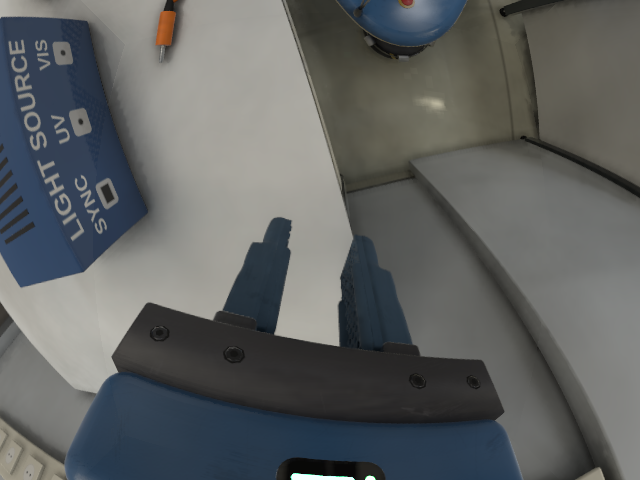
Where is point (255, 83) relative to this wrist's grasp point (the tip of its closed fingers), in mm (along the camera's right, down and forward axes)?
(-43, -113, 22)

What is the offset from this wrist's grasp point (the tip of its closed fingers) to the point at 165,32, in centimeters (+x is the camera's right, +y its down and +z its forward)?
(-10.6, -15.0, -0.9)

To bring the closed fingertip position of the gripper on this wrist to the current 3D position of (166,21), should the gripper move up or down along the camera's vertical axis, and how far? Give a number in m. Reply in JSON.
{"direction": "up", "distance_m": 0.157}

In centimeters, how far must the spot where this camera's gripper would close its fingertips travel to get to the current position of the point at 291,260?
9.6

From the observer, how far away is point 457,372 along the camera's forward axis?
6.5 cm

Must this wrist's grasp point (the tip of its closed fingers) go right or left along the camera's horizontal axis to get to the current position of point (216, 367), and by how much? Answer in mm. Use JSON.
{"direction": "left", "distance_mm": 20}

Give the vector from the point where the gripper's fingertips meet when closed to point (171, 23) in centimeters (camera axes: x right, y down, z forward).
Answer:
(-10.3, -15.7, -1.0)

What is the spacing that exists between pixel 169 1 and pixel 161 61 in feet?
0.15

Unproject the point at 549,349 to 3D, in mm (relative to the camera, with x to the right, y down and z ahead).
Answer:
(324, 154, 296)

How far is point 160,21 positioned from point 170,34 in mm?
13

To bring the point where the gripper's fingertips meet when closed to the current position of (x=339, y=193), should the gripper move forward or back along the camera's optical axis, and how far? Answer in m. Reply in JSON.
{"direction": "forward", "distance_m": 0.061}

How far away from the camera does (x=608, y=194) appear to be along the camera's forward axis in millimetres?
481

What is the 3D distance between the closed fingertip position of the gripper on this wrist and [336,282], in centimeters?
10.9

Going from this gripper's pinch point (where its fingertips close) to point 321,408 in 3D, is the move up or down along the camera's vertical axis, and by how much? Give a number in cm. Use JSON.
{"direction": "down", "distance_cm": 2.8}

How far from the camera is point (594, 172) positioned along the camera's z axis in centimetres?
58.7

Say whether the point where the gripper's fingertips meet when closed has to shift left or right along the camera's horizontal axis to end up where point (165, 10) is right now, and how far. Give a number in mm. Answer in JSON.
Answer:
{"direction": "left", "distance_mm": 107}

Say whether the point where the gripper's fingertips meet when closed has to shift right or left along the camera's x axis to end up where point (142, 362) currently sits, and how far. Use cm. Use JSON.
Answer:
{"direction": "left", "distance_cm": 3.5}

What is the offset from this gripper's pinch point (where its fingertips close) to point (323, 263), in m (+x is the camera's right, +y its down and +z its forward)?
(0.004, 0.015, 0.093)

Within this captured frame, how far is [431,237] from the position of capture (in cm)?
67.3
